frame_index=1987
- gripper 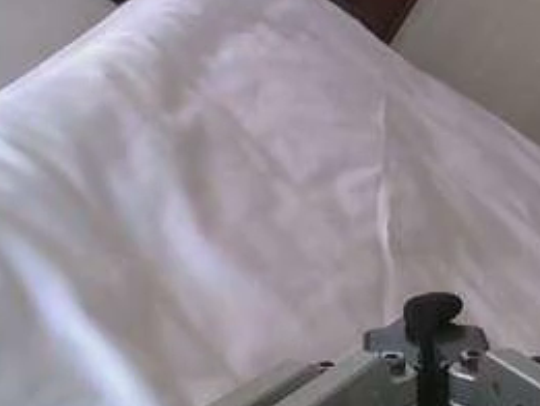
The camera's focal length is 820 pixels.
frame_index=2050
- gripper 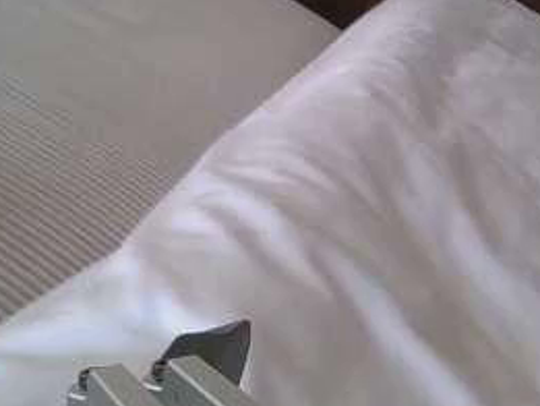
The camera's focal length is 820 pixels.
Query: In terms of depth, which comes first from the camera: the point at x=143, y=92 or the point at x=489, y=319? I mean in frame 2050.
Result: The point at x=489, y=319
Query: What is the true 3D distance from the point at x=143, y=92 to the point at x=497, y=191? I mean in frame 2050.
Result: About 43.1 cm
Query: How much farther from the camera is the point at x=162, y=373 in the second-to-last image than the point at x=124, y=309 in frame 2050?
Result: 5.5 cm
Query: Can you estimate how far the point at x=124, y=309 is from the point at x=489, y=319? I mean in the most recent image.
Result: About 21.1 cm
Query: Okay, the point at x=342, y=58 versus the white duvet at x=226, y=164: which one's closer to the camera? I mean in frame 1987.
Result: The white duvet at x=226, y=164
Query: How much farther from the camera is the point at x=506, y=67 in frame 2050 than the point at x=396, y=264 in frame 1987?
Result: 35.1 cm
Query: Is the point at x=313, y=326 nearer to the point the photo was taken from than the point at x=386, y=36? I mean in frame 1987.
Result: Yes
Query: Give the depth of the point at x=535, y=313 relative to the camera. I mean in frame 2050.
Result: About 46.8 cm
